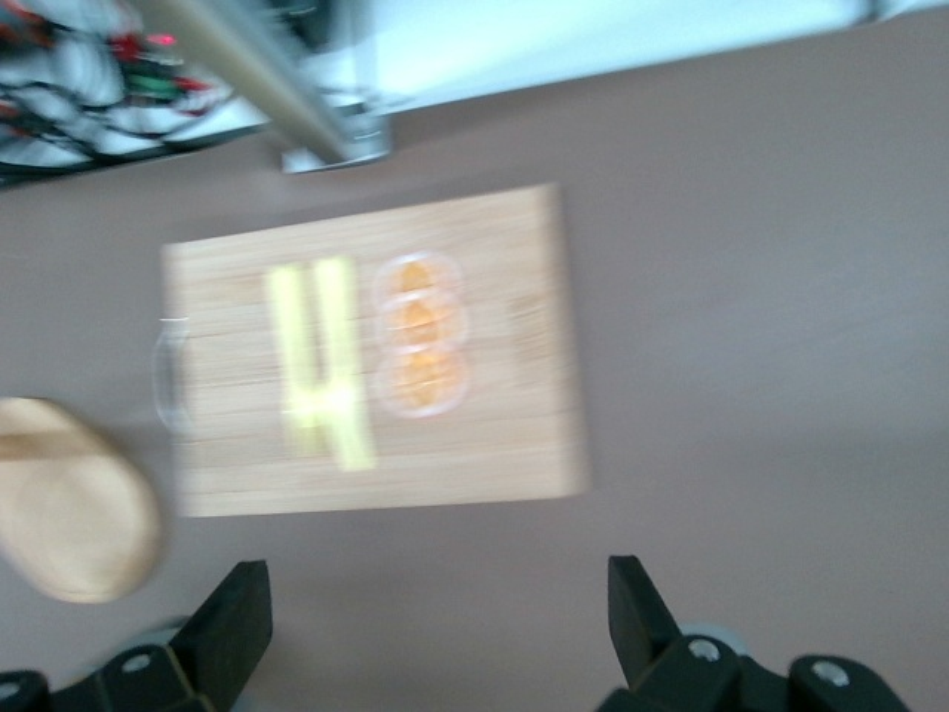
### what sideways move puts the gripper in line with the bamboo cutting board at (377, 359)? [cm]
Left by 6.7 cm

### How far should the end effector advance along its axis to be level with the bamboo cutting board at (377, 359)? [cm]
30.1 cm

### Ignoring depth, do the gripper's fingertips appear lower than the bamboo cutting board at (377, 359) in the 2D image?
Yes

